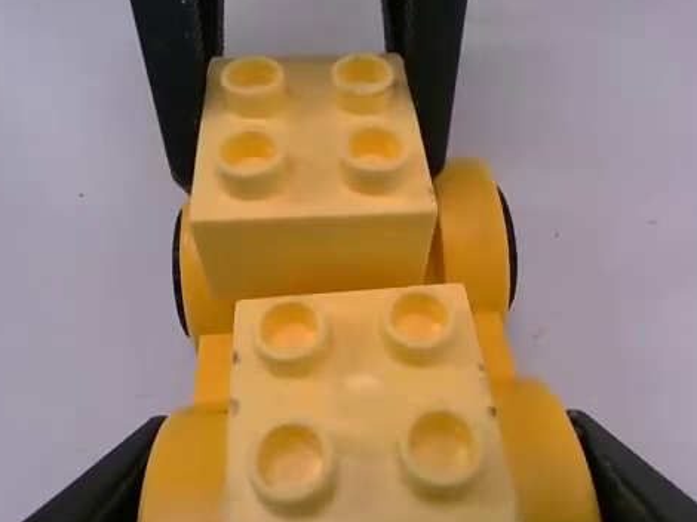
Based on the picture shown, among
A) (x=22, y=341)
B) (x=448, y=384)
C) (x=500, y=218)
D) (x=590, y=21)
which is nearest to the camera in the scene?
(x=448, y=384)

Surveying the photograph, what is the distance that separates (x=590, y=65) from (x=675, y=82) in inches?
0.98

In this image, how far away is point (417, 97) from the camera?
0.092m

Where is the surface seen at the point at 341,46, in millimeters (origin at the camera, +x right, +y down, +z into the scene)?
(-2, -69, 186)

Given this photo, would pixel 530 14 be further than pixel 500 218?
Yes

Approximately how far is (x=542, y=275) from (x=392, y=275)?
56 millimetres

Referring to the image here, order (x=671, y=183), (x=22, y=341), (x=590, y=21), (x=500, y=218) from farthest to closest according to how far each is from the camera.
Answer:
(x=590, y=21), (x=671, y=183), (x=22, y=341), (x=500, y=218)

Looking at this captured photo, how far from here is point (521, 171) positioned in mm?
150

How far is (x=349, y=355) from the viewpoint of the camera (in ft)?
0.250

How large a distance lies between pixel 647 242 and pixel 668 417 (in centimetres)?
4.3

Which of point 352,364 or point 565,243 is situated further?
point 565,243

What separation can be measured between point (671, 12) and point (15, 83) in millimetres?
217

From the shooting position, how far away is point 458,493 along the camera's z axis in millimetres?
65

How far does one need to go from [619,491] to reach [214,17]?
95 millimetres

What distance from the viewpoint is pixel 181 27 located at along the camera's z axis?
8.3cm

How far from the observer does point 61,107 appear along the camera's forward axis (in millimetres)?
172

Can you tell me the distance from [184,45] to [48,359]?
7.5 centimetres

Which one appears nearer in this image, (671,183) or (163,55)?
(163,55)

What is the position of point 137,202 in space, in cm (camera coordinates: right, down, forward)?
(-5.3, -1.5, 14.8)

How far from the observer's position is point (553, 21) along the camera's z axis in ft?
0.627

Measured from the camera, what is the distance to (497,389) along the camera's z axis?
0.083 metres

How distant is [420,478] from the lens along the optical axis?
0.065m

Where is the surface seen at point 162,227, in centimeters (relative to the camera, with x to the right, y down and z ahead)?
(-4.5, -0.8, 14.2)
